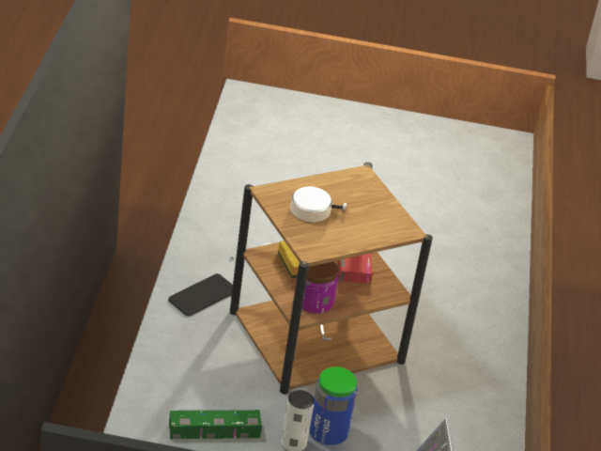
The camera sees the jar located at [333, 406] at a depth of 3.01 metres.
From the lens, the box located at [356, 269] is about 3.22 metres away.
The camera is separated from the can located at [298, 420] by 3.00 metres.
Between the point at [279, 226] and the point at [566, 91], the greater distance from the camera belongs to the point at [566, 91].
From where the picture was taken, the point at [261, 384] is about 3.21 metres away.
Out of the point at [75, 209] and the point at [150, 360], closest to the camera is the point at [150, 360].
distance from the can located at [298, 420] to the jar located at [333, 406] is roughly 0.08 metres
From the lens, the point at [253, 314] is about 3.37 metres away.
